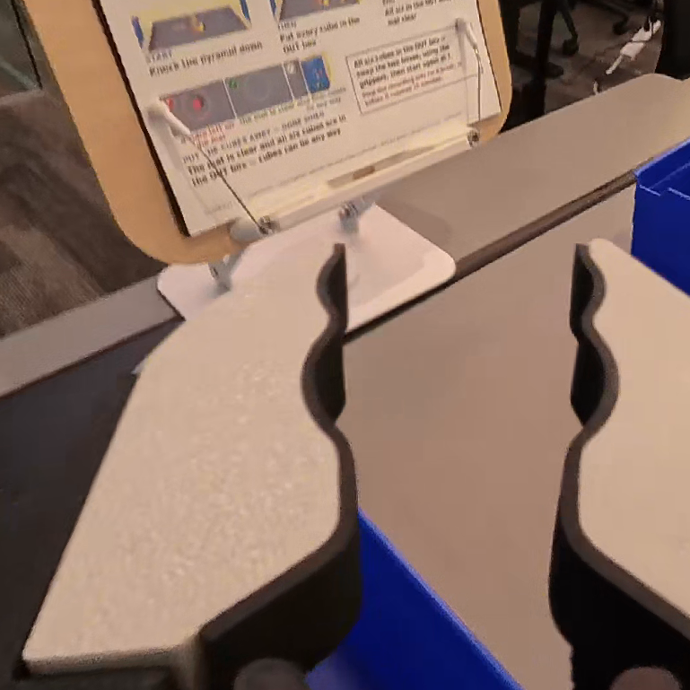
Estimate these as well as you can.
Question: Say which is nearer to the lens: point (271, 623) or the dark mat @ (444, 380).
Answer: Point (271, 623).

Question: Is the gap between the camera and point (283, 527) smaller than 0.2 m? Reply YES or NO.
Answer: YES.

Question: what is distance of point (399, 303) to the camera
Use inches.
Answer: 24.2 in.

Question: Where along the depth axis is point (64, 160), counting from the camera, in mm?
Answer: 2370 mm.

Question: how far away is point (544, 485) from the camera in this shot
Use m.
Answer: 0.472 m.

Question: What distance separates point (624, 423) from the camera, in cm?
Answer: 8.3 cm.

